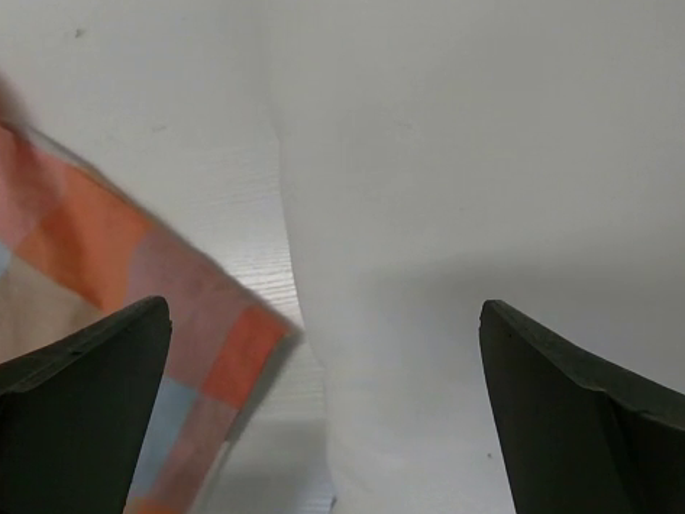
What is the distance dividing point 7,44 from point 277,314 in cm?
36.2

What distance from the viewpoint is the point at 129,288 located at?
454 mm

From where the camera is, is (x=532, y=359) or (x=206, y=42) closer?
(x=532, y=359)

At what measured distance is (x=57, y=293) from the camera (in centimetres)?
47.4

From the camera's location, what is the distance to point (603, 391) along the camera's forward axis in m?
0.085

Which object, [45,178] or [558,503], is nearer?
[558,503]

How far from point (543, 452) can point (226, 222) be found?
367 millimetres

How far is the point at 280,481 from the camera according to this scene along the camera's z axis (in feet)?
1.419

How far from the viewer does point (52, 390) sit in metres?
0.091

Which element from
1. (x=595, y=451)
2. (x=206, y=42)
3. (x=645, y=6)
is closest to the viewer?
(x=595, y=451)

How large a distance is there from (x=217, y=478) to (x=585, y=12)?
0.416 m

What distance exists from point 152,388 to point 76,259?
1.236 ft

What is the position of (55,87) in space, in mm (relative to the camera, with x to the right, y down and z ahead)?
(-254, -150, 495)

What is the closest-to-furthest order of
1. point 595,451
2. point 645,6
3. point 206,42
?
point 595,451
point 645,6
point 206,42

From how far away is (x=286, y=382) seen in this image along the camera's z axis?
42.9cm

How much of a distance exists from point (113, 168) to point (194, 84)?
3.96 inches

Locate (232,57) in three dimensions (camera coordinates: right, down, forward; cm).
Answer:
(-8.6, -15.7, 44.0)

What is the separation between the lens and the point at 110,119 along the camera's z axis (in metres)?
0.476

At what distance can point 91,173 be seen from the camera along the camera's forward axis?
48.1 cm

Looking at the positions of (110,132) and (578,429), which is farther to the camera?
(110,132)

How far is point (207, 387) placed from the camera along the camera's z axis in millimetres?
442

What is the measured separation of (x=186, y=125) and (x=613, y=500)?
434 millimetres

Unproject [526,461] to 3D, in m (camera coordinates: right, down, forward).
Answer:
(0.037, 0.041, 0.116)
